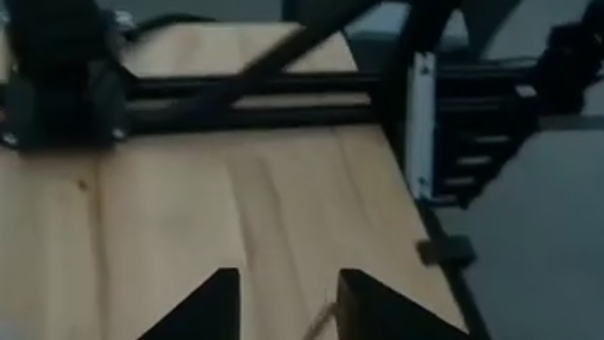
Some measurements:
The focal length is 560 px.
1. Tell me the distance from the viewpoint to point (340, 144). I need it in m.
0.665 metres.
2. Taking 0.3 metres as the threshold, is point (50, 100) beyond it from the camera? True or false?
True.
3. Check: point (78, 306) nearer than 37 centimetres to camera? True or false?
False.
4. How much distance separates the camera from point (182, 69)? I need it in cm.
68.2 centimetres.
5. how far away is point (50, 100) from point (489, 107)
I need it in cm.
52.3 centimetres.
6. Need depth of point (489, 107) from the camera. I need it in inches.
29.0 inches.
